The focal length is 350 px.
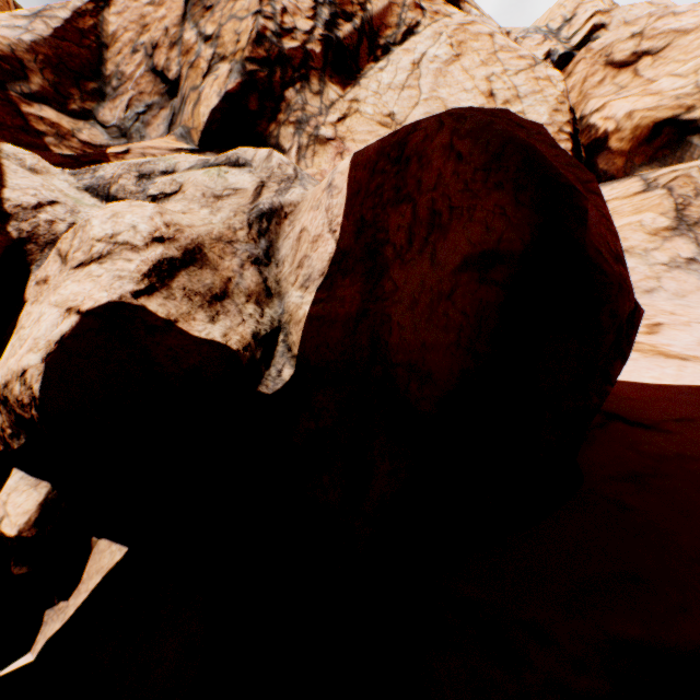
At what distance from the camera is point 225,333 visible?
4.25 meters

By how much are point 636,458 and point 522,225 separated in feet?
8.89

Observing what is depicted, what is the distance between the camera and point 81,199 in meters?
7.39

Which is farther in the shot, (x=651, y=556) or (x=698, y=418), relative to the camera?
(x=698, y=418)

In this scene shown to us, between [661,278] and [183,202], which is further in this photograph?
[661,278]

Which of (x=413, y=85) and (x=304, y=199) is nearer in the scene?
(x=304, y=199)

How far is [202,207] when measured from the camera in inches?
207

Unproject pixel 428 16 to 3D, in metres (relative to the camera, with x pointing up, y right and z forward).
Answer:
(16.12, 3.78, 16.94)

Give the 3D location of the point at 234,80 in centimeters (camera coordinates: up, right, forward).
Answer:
(1042, -446, 1352)

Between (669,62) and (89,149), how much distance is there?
24.8 meters

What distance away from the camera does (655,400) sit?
4125 mm

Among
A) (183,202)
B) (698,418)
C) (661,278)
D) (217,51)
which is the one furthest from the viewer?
(217,51)

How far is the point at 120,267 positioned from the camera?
3.82 metres

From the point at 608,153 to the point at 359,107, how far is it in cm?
1009

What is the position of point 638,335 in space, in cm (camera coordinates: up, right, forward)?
(24, 471, 571)

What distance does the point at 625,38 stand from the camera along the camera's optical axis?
15797mm

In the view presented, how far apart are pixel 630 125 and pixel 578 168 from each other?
1465 centimetres

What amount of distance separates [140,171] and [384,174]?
643cm

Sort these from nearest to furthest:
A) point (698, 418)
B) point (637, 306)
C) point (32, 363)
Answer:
point (637, 306)
point (32, 363)
point (698, 418)

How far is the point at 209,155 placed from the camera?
13.7 metres

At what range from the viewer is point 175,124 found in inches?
614

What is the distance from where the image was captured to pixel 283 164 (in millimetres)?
5918

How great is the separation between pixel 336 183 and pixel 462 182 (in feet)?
6.79
